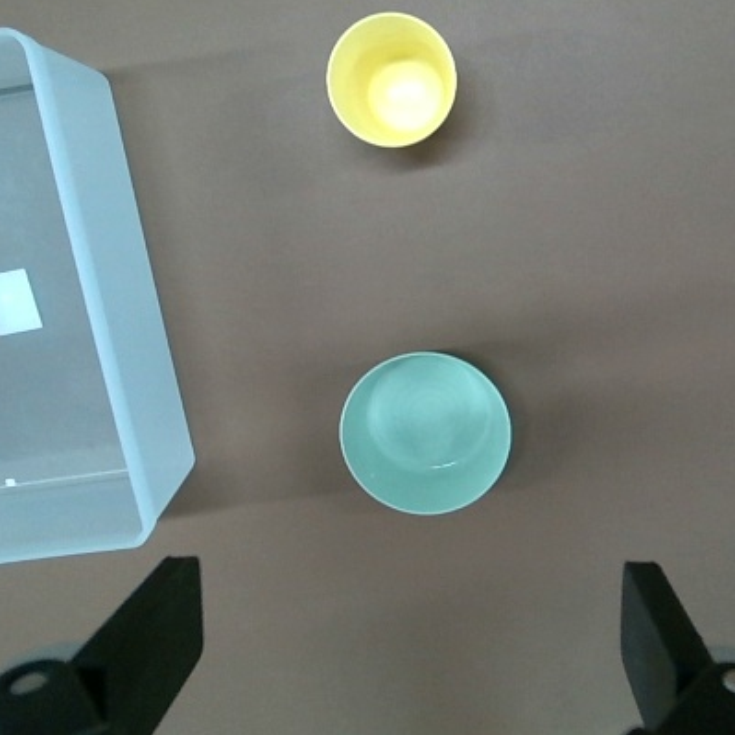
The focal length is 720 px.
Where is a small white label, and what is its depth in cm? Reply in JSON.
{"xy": [6, 290], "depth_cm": 52.9}
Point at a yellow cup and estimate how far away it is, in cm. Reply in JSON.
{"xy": [391, 65], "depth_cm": 46.9}
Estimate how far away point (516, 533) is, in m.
0.557
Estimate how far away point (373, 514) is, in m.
0.557
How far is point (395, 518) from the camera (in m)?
0.557
